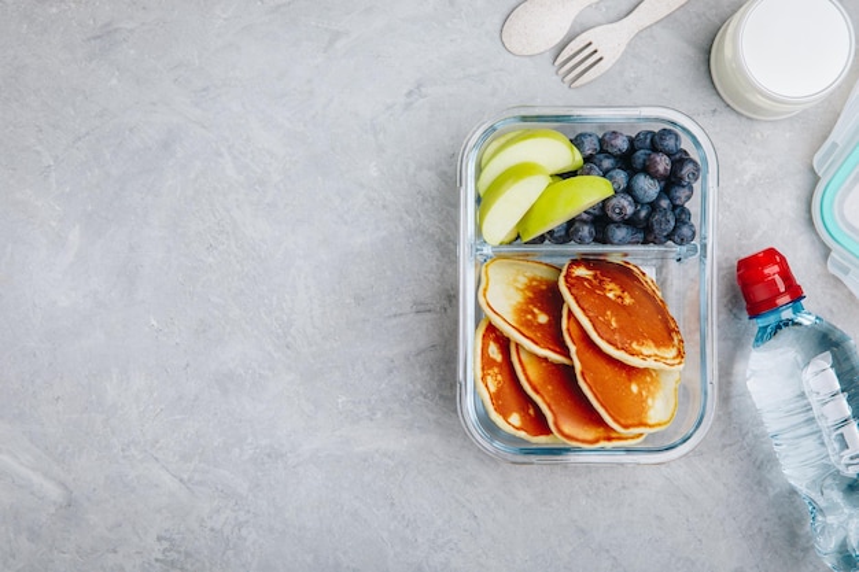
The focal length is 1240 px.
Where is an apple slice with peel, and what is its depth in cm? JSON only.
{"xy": [531, 152], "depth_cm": 72.7}
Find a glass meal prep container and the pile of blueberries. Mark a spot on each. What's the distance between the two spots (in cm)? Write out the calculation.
Glass meal prep container: at (652, 258), depth ≈ 76.2 cm
Pile of blueberries: at (636, 189), depth ≈ 72.2 cm
Difference across the image ≈ 4.3 cm
Depth difference = 76.2 − 72.2 = 4.0 cm
Distance = √(difference across the image² + depth difference²) = √(4.3² + 4.0²) = 5.9 cm
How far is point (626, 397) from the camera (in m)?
0.720
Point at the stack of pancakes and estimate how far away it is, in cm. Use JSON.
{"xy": [577, 351], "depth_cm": 70.8}
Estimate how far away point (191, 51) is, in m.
0.801
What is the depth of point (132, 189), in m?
0.803
